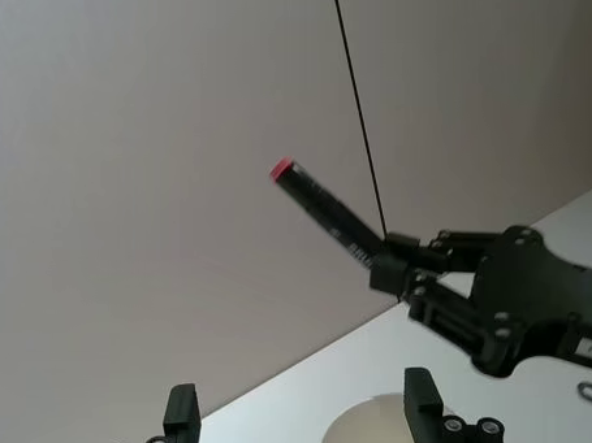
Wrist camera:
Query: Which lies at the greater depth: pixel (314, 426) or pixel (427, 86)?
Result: Pixel (427, 86).
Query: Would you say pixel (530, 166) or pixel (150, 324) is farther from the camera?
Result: Pixel (530, 166).
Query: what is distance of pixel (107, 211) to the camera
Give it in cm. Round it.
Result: 43 centimetres.
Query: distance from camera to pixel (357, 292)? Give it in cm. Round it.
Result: 60 centimetres.
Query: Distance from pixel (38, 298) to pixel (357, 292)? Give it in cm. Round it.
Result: 34 centimetres.
